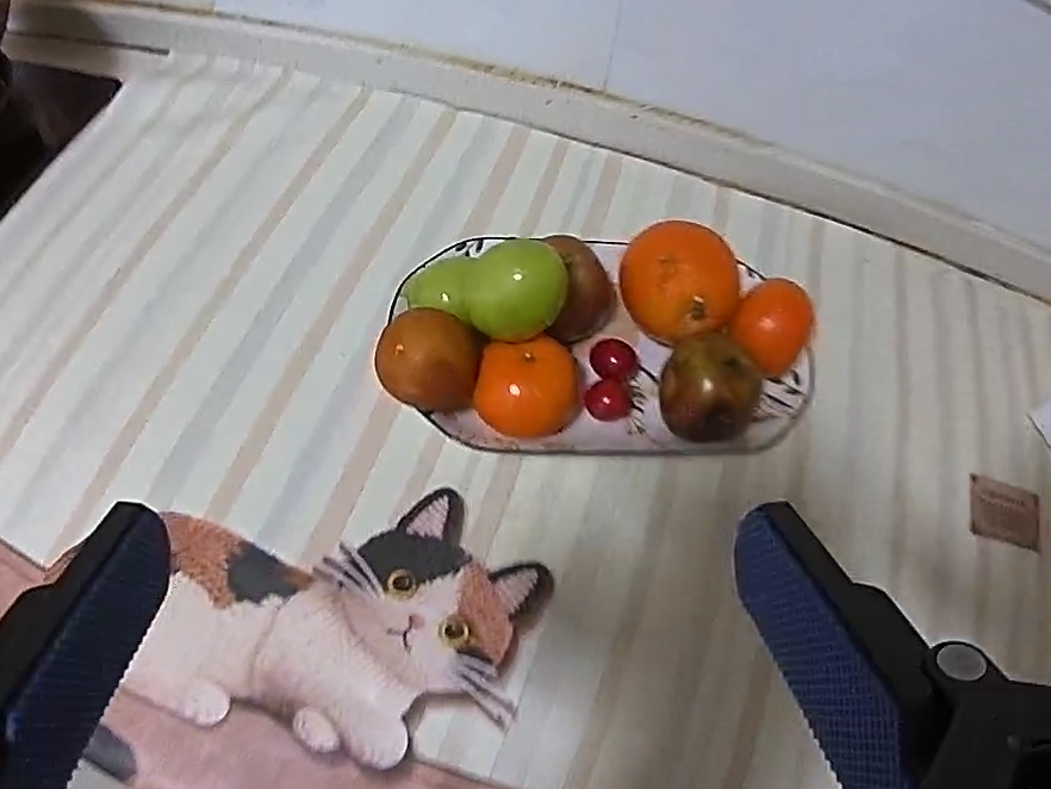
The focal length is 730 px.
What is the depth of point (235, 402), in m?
0.445
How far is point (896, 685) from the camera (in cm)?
6.5
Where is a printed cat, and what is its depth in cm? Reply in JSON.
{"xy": [393, 622], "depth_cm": 36.6}
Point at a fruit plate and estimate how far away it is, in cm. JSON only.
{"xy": [784, 396], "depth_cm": 43.3}
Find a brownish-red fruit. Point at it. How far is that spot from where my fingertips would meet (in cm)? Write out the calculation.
Where the fingertips would meet: pixel (446, 489), depth ~ 13.1 cm
Brownish-red fruit: pixel (427, 353), depth ~ 38.0 cm
Forward = object depth - fingertip depth = 38.0 - 13.1 = 24.9 cm
Right of the fingertips ~ -1.1 cm
Down from the fingertips ~ -0.6 cm
Distance = sqrt(forward**2 + right**2 + down**2) = sqrt(24.9**2 + (-1.1)**2 + (-0.6)**2) = 24.9 cm
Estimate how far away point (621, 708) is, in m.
0.338
